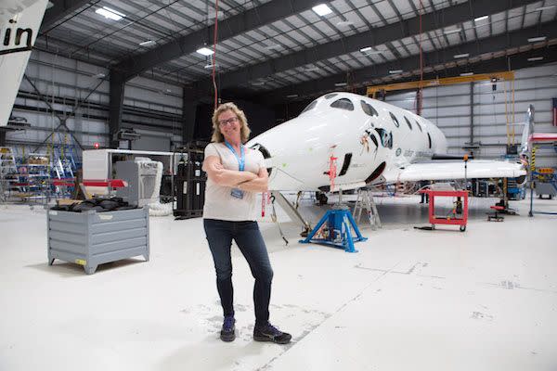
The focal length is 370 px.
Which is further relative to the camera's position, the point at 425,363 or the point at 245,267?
the point at 245,267

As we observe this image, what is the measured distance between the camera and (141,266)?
16.7 ft

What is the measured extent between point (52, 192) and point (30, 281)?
56.5 ft

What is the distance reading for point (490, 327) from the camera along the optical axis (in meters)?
3.04

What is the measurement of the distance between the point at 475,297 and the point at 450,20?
16.6 m

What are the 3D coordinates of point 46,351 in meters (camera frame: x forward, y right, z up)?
(2.62, -1.64, -1.18)

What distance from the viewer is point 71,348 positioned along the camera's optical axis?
2.69 m

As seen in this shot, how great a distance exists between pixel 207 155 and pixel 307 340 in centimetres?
159

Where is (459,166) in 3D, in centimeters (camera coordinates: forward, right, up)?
(934, 457, 48)

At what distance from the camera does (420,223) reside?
31.8 ft

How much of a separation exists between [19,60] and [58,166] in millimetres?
19980

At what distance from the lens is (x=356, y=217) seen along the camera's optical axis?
10.8 m

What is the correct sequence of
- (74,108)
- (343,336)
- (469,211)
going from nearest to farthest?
1. (343,336)
2. (469,211)
3. (74,108)

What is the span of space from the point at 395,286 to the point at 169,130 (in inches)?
1159

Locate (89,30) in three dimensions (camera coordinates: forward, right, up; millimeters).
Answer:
(19156, -9755, 8029)

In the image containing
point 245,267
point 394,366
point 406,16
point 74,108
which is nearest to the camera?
point 394,366

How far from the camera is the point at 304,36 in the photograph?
20.6 meters

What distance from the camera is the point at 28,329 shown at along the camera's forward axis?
2.99 m

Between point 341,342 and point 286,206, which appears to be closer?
point 341,342

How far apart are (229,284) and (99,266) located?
313 cm

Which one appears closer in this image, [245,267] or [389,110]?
[245,267]

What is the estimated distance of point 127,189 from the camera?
12594mm

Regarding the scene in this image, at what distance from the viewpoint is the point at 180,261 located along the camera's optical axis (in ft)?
17.8
